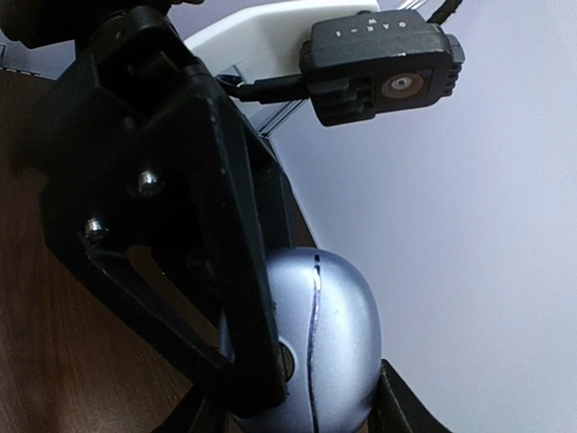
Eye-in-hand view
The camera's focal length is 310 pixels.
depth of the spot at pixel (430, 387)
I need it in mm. Roughly 571 mm from the viewpoint.
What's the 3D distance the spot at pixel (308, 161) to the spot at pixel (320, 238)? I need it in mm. I'd say 207 mm.
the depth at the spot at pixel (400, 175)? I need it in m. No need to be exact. The camera is 0.66 m from the spot at pixel (400, 175).
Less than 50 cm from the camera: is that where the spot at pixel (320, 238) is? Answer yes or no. No.
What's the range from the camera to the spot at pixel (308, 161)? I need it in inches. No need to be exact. 32 in from the camera.
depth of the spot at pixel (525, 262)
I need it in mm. 488 mm or so.
